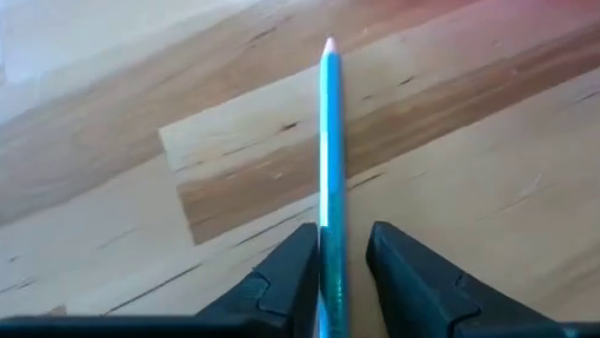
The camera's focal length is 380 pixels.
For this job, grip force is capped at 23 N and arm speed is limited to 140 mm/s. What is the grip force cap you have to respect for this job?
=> My grip force is capped at 23 N.
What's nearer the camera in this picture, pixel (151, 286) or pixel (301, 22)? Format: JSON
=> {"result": "pixel (151, 286)"}
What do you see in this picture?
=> A blue pencil-like stick with a pale pinkish tip lies on a wood-grain surface, with my two dark gripper fingers on either side of its lower end.
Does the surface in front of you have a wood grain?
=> Yes, the surface has a visible wood grain.
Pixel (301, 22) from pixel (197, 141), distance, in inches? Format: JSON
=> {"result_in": 1.8}
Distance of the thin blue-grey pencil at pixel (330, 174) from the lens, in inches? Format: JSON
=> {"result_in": 3.6}
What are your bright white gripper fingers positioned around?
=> My gripper fingers are black, not white, and they are on either side of a blue pencil-like stick.
